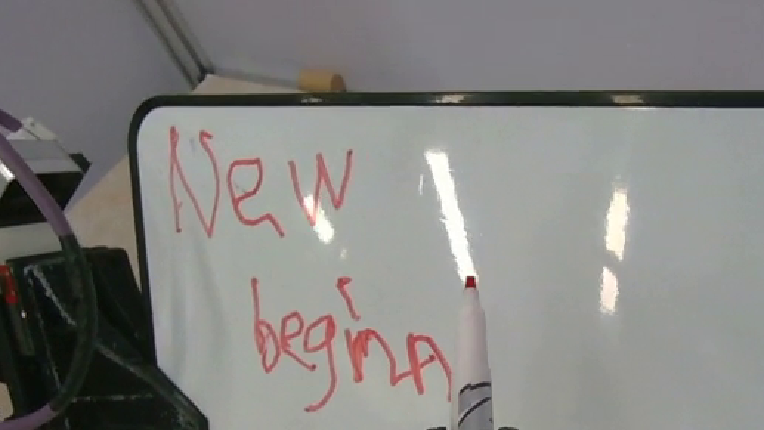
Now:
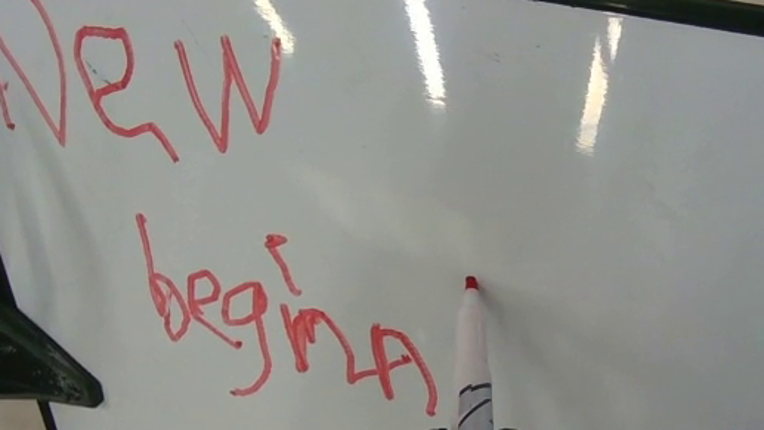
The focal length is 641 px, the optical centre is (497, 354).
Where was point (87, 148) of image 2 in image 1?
[225, 237]
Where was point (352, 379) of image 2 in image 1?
[393, 381]
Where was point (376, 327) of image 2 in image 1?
[410, 335]
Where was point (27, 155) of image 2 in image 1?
[185, 248]
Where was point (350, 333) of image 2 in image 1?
[393, 343]
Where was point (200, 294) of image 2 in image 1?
[289, 331]
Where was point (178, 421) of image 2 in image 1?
out of view
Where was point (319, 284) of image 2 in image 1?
[372, 309]
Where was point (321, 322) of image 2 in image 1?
[372, 339]
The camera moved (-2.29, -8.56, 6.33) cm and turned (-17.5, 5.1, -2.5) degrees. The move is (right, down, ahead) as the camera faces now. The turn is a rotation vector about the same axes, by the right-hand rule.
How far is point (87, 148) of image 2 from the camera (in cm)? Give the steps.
Same point in image 1: (225, 237)
Lens distortion: small
Corrected for the turn = (225, 237) rotated by (17.5, -5.1, 2.5) degrees = (128, -12)
Shift in y = -12 - 148 = -160 px
Pixels from centre = -12 - 354 = -366 px
Depth = (focal length * move down - pixels from centre * move ahead) / shift = (641 * (-8.56) - (-366) * 6.33) / (-160) = (-5486.96 - (-2316.78)) / (-160) = -3170.18 / (-160) = 19.8 cm
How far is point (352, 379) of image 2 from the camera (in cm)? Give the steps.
Same point in image 1: (393, 381)
Lens distortion: small
Corrected for the turn = (393, 381) rotated by (17.5, -5.1, 2.5) degrees = (331, 173)
Shift in y = 173 - 379 = -206 px
Pixels from centre = 173 - 354 = -181 px
Depth = (focal length * move down - pixels from centre * move ahead) / shift = (641 * (-8.56) - (-181) * 6.33) / (-206) = (-5486.96 - (-1145.73)) / (-206) = -4341.23 / (-206) = 21.1 cm
